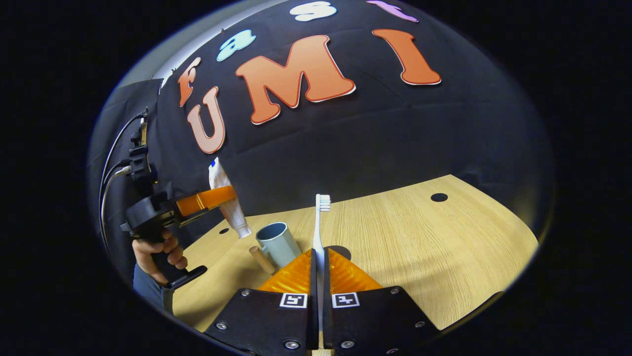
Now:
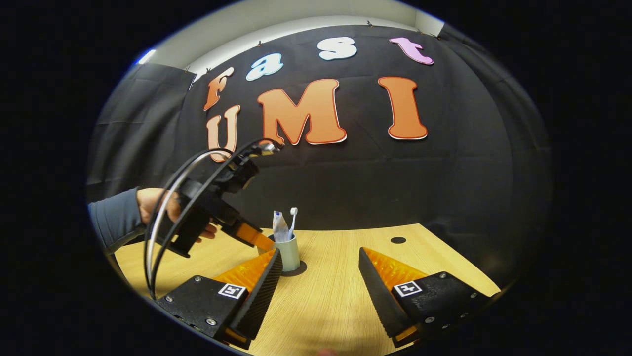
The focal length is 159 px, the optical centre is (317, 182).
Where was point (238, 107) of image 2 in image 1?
[215, 88]
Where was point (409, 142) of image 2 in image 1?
[425, 88]
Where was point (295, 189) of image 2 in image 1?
[307, 156]
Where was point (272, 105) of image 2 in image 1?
[254, 73]
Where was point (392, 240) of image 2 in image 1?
[432, 198]
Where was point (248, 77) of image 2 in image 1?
[218, 58]
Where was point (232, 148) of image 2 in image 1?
[221, 133]
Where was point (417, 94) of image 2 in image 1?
[417, 44]
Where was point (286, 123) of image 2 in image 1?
[277, 87]
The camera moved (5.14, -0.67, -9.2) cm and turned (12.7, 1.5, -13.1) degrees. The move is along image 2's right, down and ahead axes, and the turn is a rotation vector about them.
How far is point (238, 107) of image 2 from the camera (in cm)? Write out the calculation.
Match in image 1: (215, 88)
Lens distortion: too large to triangulate
Depth ~ 59.7 cm
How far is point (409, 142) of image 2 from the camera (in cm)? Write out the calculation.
Match in image 1: (425, 88)
Lens distortion: too large to triangulate
Depth ~ 45.7 cm
